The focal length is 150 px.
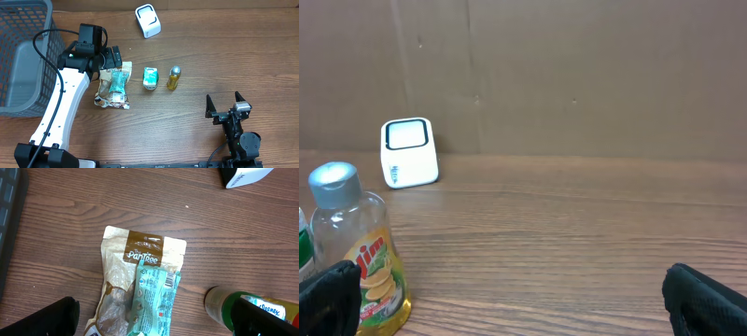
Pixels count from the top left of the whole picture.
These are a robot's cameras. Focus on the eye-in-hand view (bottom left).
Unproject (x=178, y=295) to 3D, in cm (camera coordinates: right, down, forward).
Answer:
(5.4, 8.3, 29.4)

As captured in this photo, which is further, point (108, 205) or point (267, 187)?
point (267, 187)

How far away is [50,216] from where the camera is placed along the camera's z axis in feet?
0.91

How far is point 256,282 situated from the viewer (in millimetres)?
314

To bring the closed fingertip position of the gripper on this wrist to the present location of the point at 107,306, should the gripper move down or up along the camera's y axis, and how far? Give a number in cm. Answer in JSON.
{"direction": "down", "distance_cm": 5.7}

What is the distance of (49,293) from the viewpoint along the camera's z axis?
26.8 centimetres

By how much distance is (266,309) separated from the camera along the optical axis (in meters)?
0.19

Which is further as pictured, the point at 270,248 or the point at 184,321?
the point at 270,248

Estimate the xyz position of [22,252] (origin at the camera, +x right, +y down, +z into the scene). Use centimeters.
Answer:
(-22.8, 0.0, 26.8)

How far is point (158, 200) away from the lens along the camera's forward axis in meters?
0.30

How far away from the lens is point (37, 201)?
27.8 cm

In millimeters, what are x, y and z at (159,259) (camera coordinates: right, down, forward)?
(17, 13, 282)

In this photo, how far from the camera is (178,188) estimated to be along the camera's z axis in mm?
310

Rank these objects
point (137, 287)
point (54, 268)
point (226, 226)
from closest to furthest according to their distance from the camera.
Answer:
point (137, 287), point (54, 268), point (226, 226)

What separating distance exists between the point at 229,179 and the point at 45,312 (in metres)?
0.35

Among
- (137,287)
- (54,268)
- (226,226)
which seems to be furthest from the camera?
(226,226)

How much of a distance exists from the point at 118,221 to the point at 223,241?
216mm

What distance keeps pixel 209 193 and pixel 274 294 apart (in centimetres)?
25.4

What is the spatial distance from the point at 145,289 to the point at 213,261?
15.7cm

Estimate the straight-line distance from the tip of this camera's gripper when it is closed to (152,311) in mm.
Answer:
144

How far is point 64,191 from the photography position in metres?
0.28

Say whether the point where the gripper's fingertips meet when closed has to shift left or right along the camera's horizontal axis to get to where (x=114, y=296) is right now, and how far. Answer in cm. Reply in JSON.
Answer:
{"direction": "left", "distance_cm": 5.9}

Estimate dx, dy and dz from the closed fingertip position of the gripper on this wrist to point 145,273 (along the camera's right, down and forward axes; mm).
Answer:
(-6, 0, 155)

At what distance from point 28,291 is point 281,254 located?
19.93 inches

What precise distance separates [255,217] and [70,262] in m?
0.39

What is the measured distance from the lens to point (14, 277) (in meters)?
0.26

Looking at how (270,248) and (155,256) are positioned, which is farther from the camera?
(270,248)
